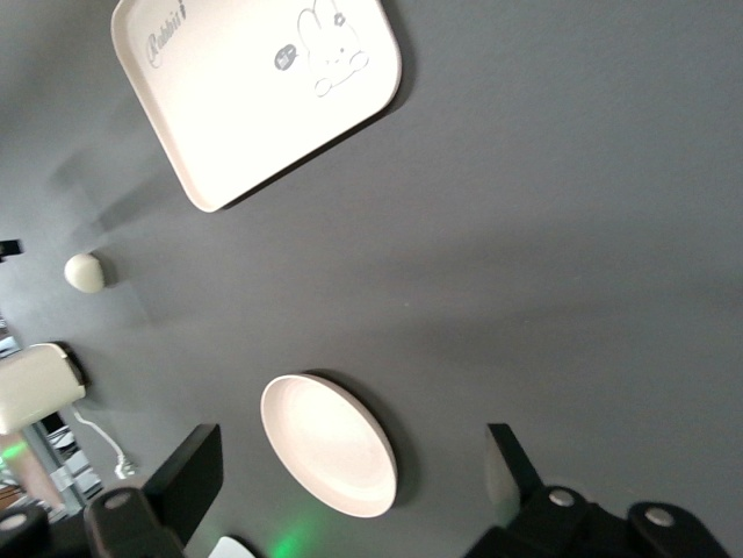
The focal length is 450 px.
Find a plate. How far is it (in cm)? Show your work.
Position in the image: (327, 444)
Edges: (269, 383), (392, 505)
Apparent size = sqrt((392 - 269)^2 + (505 - 383)^2) = 173 px
True size: about 20.0 cm
Depth = focal length * true size / apparent size = 450 * 20.0 / 173 = 52.0 cm
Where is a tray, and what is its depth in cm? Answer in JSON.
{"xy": [261, 87], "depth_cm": 40.3}
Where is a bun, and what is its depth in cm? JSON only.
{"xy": [83, 271], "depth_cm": 71.7}
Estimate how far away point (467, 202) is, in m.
0.339
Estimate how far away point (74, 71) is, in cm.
56.0
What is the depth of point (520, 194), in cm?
31.5
